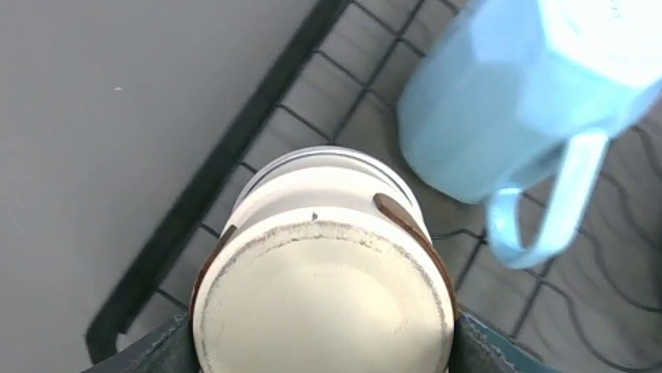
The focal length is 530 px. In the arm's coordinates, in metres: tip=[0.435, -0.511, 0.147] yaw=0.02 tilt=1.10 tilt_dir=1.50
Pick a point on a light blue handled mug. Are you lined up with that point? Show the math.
Light blue handled mug: at (544, 60)
Spot straight below the gripper: (322, 326)
Gap right in the picture: about 0.071 m
Gap up in the picture: about 0.085 m
Picture right, in the arm's axes = (cos(yaw), sin(yaw)) = (cos(0.02), sin(0.02)) = (1.000, 0.020)
Picture up, in the arm's axes = (-sin(yaw), cos(yaw)) = (-0.020, 1.000)
Move = gap right * picture right + gap up * picture up = 0.071 * (1.000, 0.020) + 0.085 * (-0.020, 1.000) = (0.069, 0.086) m
New position = tip + move = (0.435, -0.511) + (0.069, 0.086) = (0.504, -0.425) m
Distance to move = sqrt(0.069^2 + 0.086^2) = 0.110 m
Lined up (within 0.02 m)? 0.110 >= 0.02, so no
